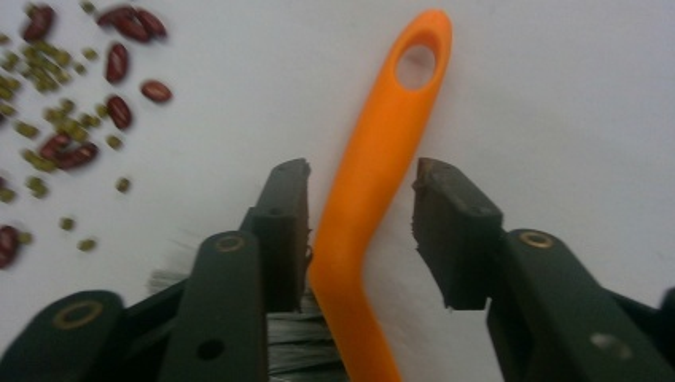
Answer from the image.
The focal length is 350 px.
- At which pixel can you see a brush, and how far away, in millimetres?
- (374, 183), 124 millimeters
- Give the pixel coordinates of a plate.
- Not found
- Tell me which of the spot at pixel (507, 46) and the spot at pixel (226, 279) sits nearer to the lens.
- The spot at pixel (226, 279)
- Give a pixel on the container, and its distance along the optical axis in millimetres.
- Not visible
